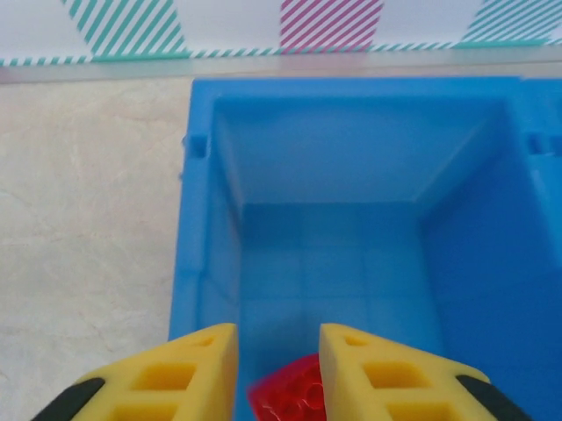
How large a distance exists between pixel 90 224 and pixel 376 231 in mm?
203

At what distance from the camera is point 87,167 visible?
263 mm

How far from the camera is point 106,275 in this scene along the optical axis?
232 millimetres

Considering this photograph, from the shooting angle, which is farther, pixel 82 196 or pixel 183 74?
pixel 183 74

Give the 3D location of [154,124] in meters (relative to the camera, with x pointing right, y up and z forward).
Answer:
(-0.098, 0.070, 0.278)

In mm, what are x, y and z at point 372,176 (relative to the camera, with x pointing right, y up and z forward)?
(61, 22, 217)

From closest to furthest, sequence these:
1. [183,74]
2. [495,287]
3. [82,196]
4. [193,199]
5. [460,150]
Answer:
[193,199] → [495,287] → [460,150] → [82,196] → [183,74]

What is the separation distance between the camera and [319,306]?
0.223m

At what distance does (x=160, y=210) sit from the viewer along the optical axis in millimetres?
250

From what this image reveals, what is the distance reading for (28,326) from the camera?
22.0cm

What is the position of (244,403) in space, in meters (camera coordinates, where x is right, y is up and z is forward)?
(-0.018, -0.112, 0.200)

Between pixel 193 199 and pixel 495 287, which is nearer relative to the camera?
pixel 193 199

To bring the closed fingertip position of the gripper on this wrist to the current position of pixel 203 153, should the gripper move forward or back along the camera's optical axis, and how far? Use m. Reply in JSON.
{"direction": "forward", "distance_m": 0.051}

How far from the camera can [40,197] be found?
0.832ft

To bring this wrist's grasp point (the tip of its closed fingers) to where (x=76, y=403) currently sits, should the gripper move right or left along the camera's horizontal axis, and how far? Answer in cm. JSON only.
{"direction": "left", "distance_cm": 3.3}

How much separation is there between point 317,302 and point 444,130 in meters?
0.126

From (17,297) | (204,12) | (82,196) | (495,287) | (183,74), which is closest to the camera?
(495,287)

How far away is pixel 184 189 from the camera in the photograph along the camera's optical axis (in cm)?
13.5

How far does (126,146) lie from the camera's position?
27.1 centimetres

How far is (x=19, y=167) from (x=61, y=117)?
51 mm

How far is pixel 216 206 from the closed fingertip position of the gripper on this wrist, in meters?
0.075

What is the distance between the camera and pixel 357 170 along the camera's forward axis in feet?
0.691

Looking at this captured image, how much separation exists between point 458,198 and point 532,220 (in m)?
0.055

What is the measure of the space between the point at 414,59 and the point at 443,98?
219 mm

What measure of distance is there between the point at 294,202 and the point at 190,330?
5.75 inches

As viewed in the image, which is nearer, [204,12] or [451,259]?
[451,259]

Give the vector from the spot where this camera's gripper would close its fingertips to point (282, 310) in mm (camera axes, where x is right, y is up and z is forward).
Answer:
(3, -29, 129)
